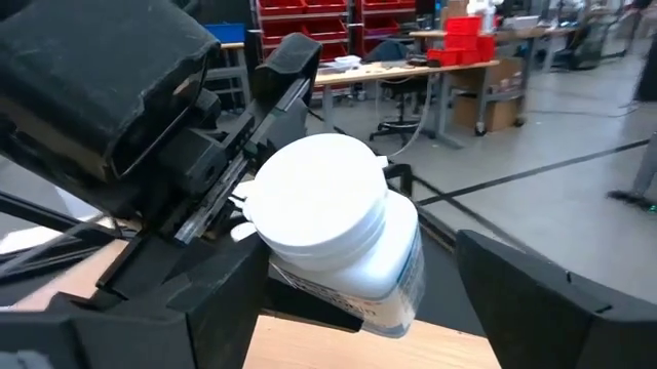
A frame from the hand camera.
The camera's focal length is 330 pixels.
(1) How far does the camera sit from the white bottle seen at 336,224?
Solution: 90 millimetres
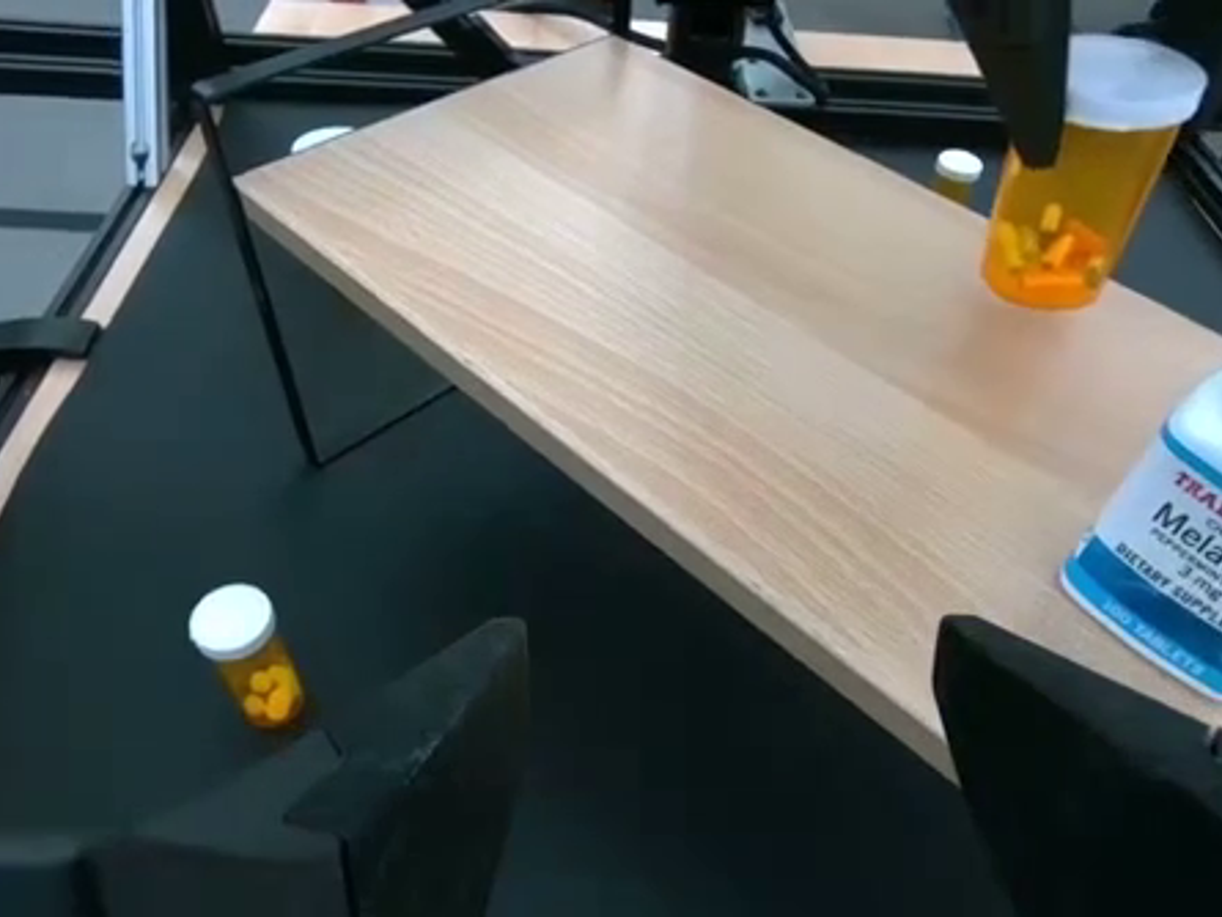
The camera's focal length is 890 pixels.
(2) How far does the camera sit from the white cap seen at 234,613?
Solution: 299 millimetres
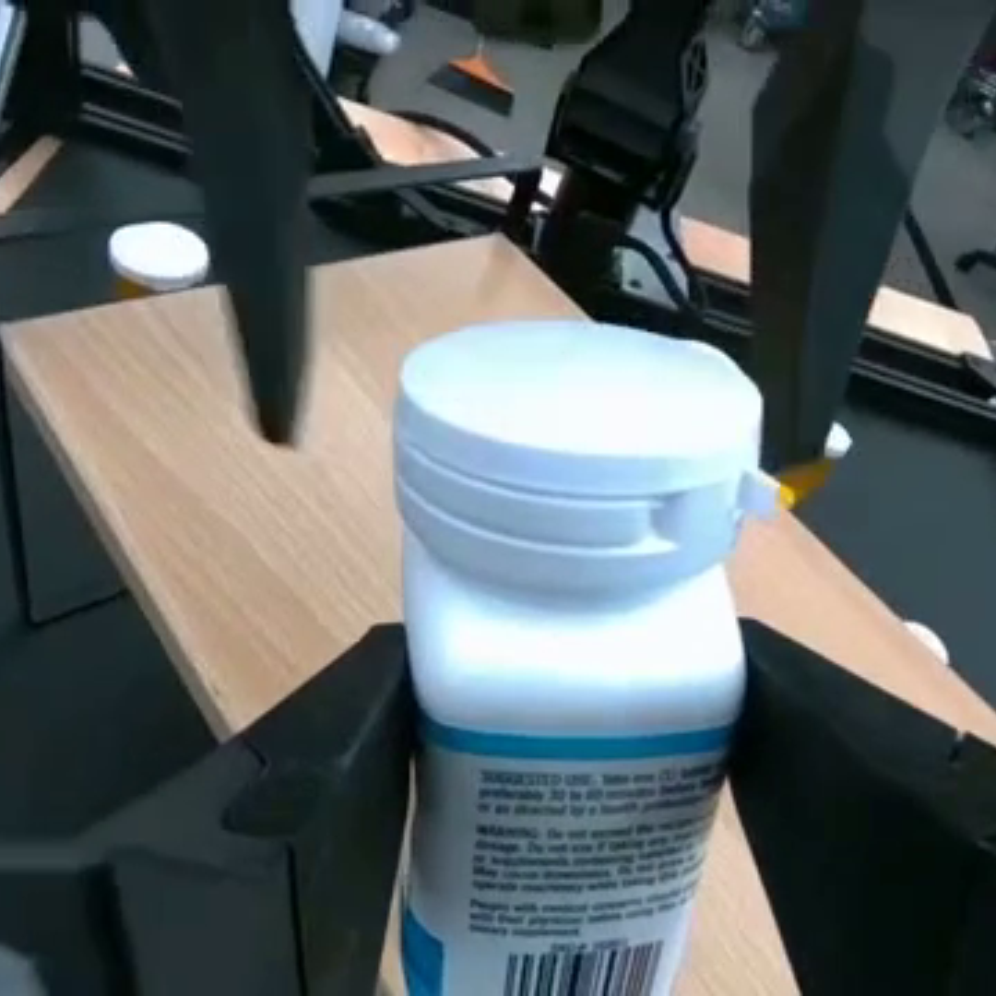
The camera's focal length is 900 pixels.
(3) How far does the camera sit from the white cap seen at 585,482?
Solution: 83 millimetres
